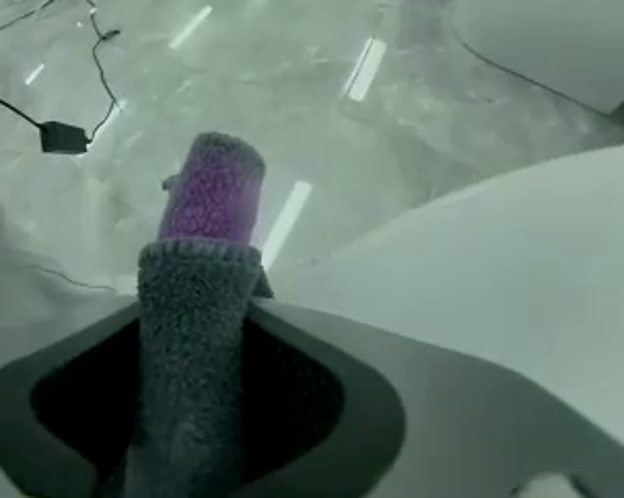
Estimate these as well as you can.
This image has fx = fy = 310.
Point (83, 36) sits 74.7 centimeters from the camera.
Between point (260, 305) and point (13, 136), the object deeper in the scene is point (13, 136).
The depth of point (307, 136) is 64.3 centimeters.
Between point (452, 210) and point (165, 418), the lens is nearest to point (165, 418).
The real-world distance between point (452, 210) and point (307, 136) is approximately 56.0 centimeters.
